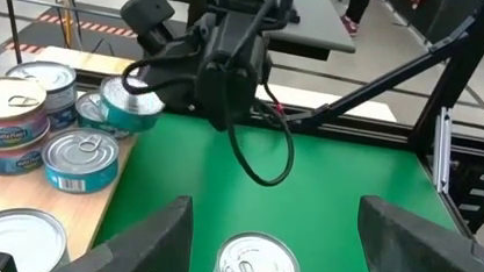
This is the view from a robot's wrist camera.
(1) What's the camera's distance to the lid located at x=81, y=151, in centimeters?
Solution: Roughly 44.4 cm from the viewpoint.
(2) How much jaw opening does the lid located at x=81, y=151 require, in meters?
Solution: Looks like 0.082 m.
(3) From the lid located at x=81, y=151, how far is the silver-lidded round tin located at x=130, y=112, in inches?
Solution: Close to 3.1 in.
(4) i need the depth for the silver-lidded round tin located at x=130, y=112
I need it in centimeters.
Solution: 48.6 cm, roughly.
